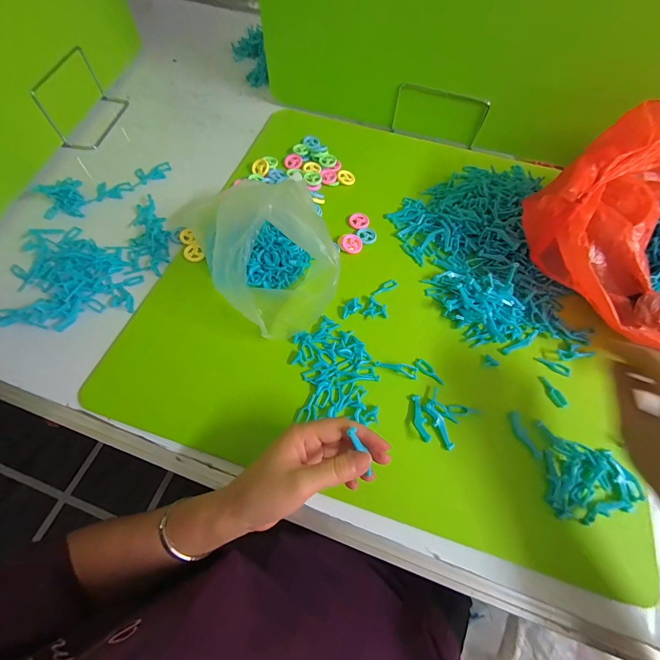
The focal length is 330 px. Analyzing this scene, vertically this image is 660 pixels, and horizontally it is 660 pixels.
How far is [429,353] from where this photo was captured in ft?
1.319

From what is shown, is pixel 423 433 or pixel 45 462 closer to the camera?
pixel 423 433

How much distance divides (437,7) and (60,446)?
1178mm

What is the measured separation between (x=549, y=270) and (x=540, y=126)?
44.8 cm

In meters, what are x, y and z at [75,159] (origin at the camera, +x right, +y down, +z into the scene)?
(-0.410, -0.275, 0.527)

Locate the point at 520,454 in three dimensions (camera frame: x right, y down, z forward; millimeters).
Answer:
(202, 132, 347)

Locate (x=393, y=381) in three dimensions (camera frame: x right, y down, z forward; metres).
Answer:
(0.074, 0.060, 0.380)

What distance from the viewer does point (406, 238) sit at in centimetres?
47.6

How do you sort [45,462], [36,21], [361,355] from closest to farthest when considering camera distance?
[361,355], [36,21], [45,462]

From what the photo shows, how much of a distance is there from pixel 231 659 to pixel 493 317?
40.0cm

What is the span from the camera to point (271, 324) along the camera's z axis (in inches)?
15.84

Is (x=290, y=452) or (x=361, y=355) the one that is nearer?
(x=290, y=452)

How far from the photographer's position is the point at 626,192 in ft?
1.237

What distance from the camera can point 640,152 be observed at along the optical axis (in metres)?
0.342

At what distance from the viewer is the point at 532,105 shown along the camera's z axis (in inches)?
25.35

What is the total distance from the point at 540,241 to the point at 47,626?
58.2cm

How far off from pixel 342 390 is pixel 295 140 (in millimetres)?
430

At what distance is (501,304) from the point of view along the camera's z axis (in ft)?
1.336

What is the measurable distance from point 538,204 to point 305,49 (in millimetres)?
463

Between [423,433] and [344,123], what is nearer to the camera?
[423,433]

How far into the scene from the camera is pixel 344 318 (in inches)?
16.27

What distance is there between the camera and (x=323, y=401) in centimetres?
36.4

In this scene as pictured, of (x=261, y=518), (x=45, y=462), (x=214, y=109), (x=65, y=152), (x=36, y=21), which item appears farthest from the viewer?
(x=45, y=462)
